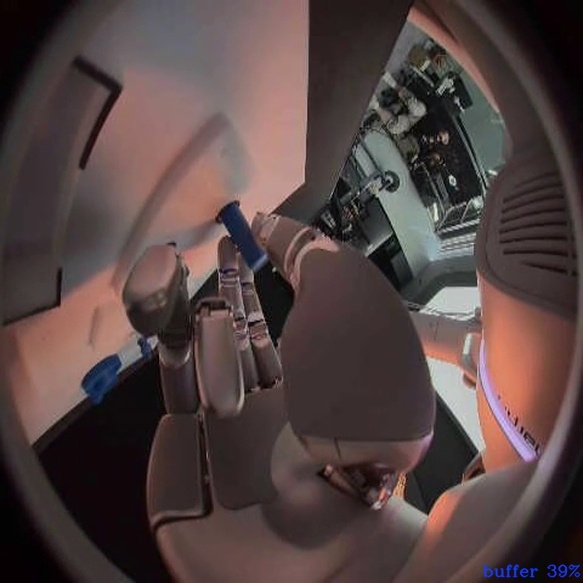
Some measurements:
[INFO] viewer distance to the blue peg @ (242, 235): 0.126 m
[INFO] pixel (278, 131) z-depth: 0.092 m
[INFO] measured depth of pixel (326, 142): 0.152 m
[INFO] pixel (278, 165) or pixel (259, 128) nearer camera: Pixel (259, 128)
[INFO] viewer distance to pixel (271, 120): 0.079 m
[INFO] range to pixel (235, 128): 0.066 m
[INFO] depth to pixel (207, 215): 0.106 m
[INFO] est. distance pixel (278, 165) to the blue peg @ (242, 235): 0.060 m
